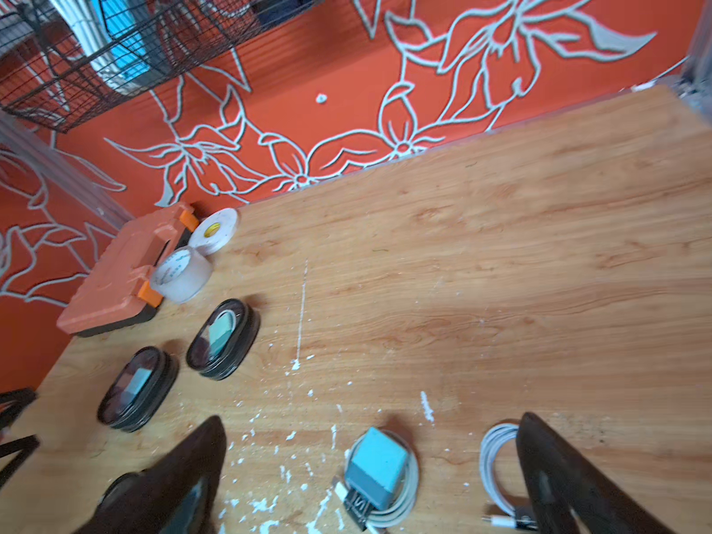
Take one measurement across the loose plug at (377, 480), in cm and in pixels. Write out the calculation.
Actual size ≈ 6.5 cm
Edge pixels: (344, 466), (416, 498)
Apparent size = sqrt((416 - 344)^2 + (498 - 466)^2) = 79 px
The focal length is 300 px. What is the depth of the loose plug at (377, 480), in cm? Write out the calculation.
Distance = focal length * actual size / apparent size = 300 * 6.5 / 79 = 24.7 cm
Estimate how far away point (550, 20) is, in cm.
45.4
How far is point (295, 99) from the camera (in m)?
0.55
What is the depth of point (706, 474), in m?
0.21
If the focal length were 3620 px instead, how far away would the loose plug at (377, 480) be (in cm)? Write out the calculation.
Distance = focal length * actual size / apparent size = 3620 * 6.5 / 79 = 297.8 cm
